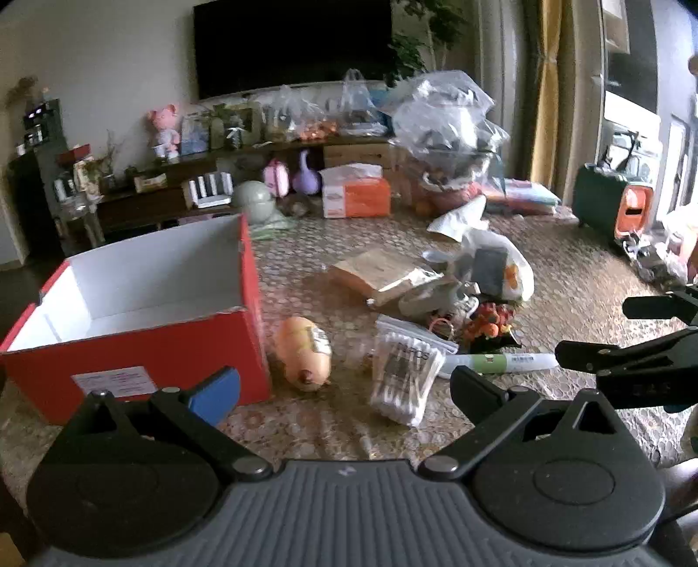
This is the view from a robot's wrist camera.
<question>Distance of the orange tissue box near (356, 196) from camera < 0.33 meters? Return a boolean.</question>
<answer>False</answer>
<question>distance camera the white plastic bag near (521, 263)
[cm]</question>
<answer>38.6 centimeters.</answer>
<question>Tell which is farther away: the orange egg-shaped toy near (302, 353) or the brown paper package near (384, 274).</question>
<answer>The brown paper package.</answer>
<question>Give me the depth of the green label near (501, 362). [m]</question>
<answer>0.286 meters.</answer>
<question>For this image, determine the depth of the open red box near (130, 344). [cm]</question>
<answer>20.8 centimeters.</answer>
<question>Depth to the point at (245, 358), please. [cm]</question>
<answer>24.9 centimeters.</answer>
